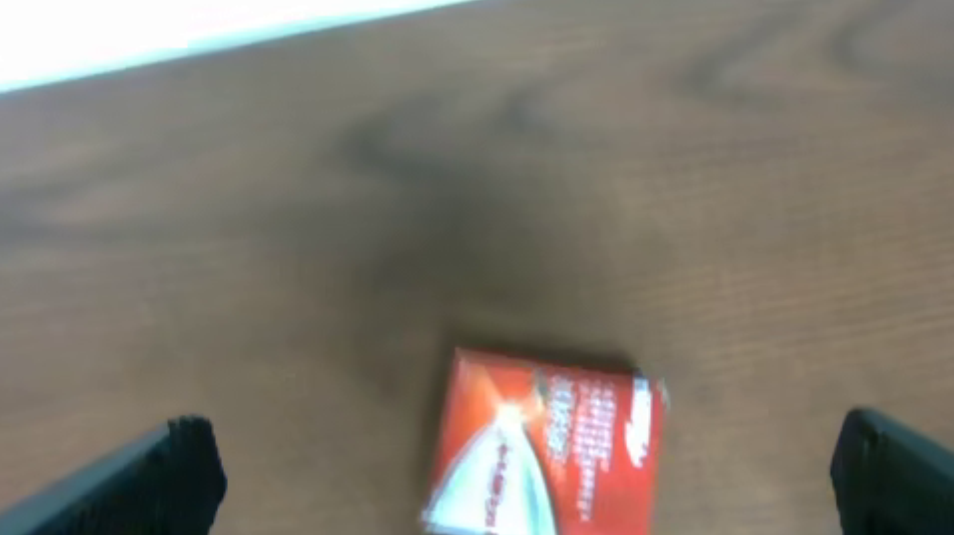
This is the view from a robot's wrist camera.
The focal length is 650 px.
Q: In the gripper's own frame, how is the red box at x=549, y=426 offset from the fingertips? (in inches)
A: right by 0.6, then down by 4.5, then forward by 4.9
